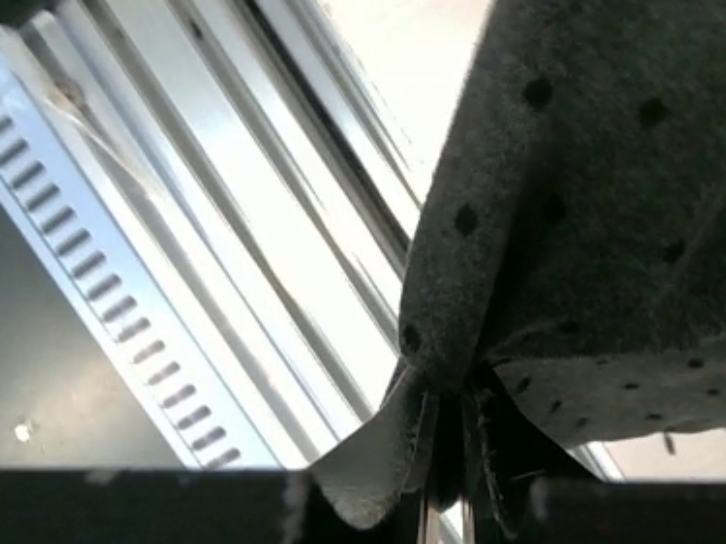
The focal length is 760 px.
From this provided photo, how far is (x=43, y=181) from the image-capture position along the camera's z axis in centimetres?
33.0

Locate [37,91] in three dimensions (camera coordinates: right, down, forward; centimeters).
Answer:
(-12.8, -7.2, 31.9)

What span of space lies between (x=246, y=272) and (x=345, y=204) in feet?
0.17

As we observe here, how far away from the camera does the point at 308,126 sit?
0.959 feet

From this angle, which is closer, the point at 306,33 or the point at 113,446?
the point at 306,33

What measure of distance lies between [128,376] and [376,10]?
189 mm

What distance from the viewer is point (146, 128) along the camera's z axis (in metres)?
0.31

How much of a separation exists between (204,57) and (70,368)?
0.500 feet

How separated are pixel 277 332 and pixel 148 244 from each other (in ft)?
0.21

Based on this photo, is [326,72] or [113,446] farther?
[113,446]

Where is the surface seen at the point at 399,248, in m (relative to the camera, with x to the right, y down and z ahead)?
(0.016, -0.009, 0.296)

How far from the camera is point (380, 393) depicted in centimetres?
31.2

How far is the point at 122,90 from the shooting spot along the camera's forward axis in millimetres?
309

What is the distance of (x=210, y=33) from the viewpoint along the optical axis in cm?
29.4

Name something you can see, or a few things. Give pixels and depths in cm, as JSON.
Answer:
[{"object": "metal rail", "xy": [215, 241], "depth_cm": 31.5}]

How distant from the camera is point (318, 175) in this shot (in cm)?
29.6

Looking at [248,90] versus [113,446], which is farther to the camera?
[113,446]

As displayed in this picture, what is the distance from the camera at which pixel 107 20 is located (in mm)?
303
